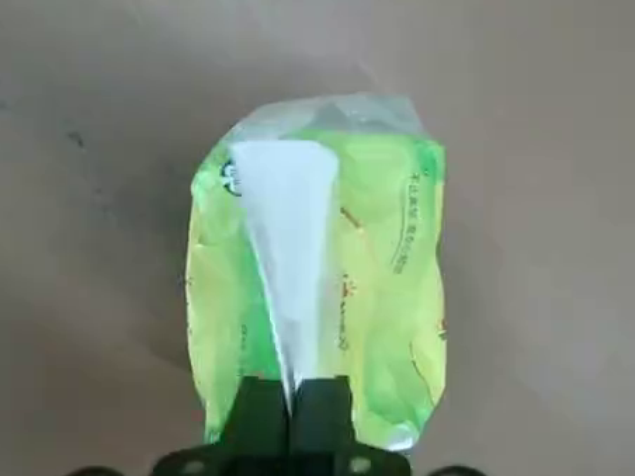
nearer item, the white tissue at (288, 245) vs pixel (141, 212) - the white tissue at (288, 245)
